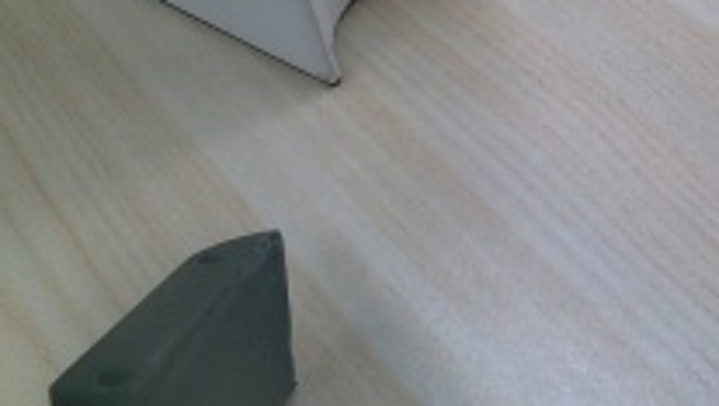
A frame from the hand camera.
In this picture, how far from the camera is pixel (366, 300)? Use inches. 4.4 in.
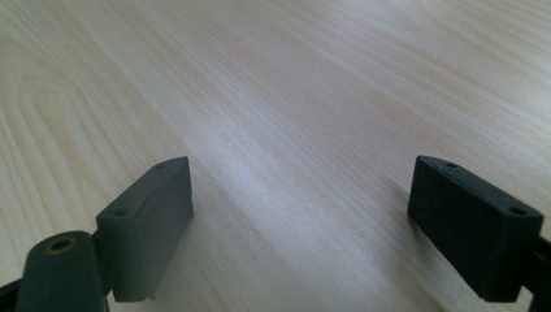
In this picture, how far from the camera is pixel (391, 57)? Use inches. 5.5 in.
